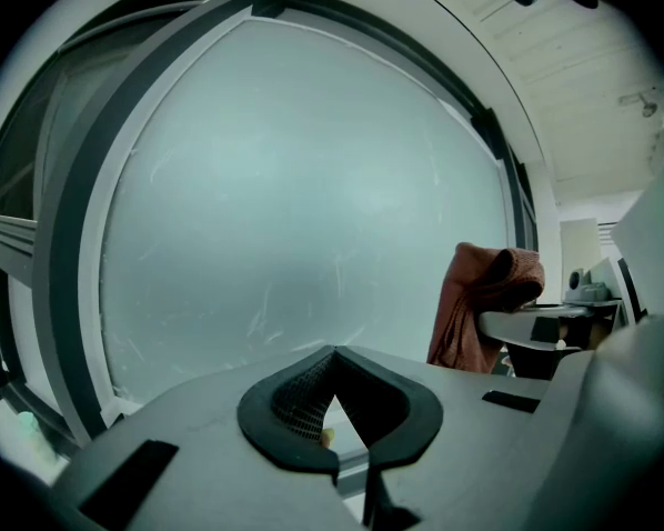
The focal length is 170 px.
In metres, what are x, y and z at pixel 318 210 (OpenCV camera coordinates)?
(-0.026, -0.105, 0.311)

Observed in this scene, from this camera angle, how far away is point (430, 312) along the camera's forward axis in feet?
1.417

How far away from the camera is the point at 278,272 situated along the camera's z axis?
0.284 meters

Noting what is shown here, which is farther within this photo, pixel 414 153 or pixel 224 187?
pixel 414 153

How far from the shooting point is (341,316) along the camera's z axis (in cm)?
32.9

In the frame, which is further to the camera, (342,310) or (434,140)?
(434,140)

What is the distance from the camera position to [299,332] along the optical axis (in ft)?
0.972

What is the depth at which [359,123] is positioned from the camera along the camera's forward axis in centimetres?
34.8

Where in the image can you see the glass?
[304, 203]

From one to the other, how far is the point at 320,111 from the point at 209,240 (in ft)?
1.221

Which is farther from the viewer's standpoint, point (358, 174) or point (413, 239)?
point (413, 239)

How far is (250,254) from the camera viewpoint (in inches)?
10.45

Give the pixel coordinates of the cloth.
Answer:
[483, 304]

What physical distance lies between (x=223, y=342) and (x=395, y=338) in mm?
374

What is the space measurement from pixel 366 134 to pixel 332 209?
0.781 ft

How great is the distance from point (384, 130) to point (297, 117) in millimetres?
244

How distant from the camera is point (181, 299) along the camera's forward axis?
220 mm

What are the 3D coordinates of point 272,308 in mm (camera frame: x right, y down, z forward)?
(-104, 75, 279)

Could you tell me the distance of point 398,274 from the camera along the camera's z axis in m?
0.384
